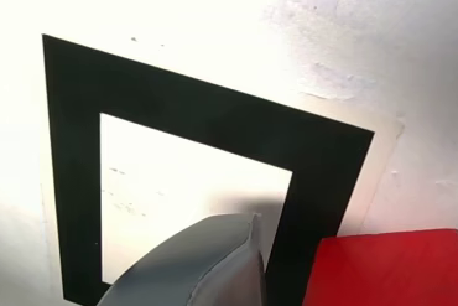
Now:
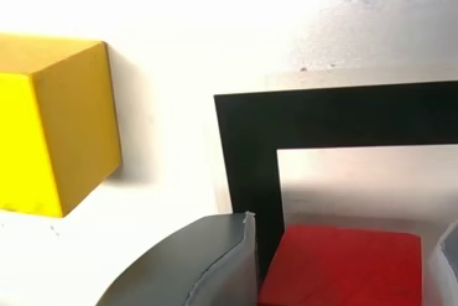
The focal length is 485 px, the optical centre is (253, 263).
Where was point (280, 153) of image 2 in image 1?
[103, 117]
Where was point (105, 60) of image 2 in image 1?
out of view
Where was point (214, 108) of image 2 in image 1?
[42, 48]
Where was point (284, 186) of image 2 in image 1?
[103, 151]
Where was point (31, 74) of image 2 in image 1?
out of view
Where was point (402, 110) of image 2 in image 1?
[223, 114]
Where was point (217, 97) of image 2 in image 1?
[46, 37]
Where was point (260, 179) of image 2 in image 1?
[82, 138]
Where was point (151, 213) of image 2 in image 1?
out of view
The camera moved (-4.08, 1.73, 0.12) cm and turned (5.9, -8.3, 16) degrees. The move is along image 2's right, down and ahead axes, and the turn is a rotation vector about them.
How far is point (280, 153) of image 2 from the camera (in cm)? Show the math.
Same point in image 1: (103, 117)
Lens distortion: small
With the camera's turn undone = (103, 117) rotated by (-5.9, 8.3, -16) degrees = (153, 208)
Shift in x = 153 - 280 = -127 px
Pixels from centre = 153 - 253 = -100 px
Depth = (focal length × move right - pixels from centre × move ahead) / shift = (485 × (-4.08) - (-100) × 0.12) / (-127) = (-1978.8 - (-12)) / (-127) = -1966.8 / (-127) = 15.5 cm
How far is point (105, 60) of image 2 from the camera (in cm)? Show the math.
Same point in image 1: out of view, so can't triangulate
Depth by eye ≈ 14.8 cm
